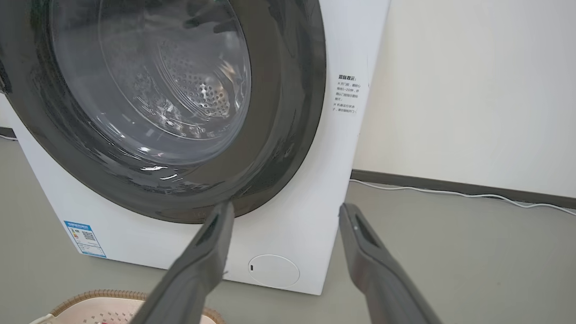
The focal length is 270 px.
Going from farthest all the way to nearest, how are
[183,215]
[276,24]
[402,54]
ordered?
[402,54]
[183,215]
[276,24]

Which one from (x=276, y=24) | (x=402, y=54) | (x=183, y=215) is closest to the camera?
(x=276, y=24)

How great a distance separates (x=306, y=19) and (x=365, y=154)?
68.4 centimetres

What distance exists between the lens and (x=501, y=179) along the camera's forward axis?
2.900 feet

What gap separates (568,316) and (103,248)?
42.16 inches

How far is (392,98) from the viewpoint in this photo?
821 mm

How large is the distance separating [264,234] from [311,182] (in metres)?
0.146

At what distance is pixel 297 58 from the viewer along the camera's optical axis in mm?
306

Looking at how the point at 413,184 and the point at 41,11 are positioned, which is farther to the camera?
the point at 413,184

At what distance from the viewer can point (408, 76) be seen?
78.3cm

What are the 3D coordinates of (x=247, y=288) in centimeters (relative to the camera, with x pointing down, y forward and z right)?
(29.0, 57.2, -9.3)

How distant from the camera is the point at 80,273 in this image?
1.876ft

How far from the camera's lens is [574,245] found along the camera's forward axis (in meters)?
0.731

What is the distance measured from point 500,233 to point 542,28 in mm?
563

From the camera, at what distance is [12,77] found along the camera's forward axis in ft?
1.213

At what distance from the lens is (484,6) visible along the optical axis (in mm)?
675

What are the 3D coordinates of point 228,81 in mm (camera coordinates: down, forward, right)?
(-112, 377, -84)

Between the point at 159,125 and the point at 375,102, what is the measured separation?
63.6cm

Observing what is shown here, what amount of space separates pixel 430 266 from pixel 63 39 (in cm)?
86.8

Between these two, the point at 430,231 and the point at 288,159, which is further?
the point at 430,231

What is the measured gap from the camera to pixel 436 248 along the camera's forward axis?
2.341 ft

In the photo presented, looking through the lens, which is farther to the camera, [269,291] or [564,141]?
[564,141]

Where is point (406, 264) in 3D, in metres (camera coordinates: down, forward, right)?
(0.265, 0.662, 0.307)
